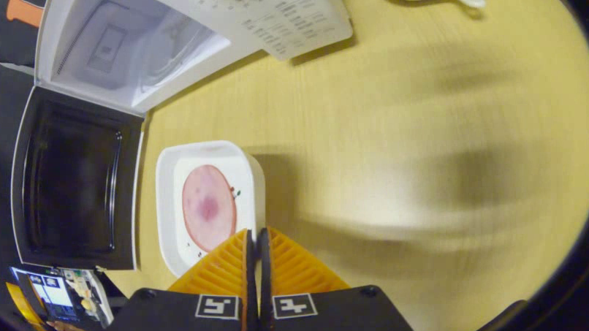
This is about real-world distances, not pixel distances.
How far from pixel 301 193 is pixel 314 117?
0.081 m

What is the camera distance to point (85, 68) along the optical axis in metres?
0.259

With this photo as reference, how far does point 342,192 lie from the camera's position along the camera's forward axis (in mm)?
192

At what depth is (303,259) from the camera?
0.377ft

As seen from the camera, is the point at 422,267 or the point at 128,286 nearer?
the point at 422,267

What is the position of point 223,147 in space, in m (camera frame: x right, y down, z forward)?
(-0.058, -0.016, 0.184)

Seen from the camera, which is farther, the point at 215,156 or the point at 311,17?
the point at 215,156

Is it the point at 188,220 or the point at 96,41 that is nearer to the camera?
the point at 188,220

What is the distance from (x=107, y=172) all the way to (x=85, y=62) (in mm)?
252

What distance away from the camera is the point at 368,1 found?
18.4 centimetres

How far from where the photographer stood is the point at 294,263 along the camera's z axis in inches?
4.40

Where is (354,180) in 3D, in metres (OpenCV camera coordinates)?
(0.050, 0.014, 0.187)

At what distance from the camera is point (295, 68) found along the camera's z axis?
0.228 meters

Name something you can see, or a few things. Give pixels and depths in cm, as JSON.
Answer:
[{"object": "white food tray", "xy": [206, 207], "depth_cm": 20.8}]

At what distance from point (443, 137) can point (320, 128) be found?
10.9cm

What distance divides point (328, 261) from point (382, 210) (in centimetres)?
6.9

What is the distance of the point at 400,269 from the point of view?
156 mm

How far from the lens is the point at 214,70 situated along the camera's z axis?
0.274 metres
